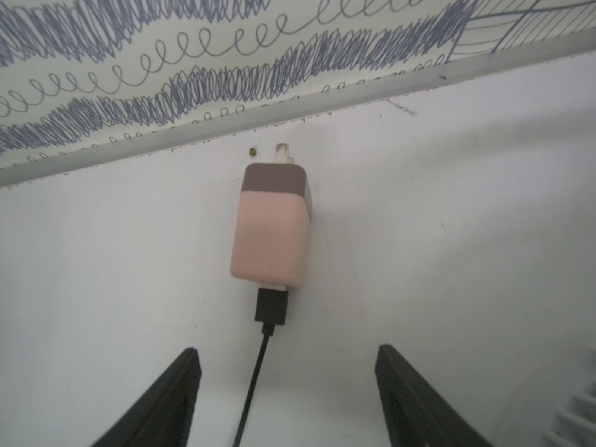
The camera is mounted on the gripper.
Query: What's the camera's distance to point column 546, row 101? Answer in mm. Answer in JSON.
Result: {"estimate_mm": 153}
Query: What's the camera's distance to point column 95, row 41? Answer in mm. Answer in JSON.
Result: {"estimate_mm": 155}
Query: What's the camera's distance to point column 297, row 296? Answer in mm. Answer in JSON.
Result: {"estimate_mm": 135}
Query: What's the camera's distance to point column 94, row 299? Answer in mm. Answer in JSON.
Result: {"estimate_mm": 150}
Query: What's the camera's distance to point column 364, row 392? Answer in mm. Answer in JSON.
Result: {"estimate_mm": 118}
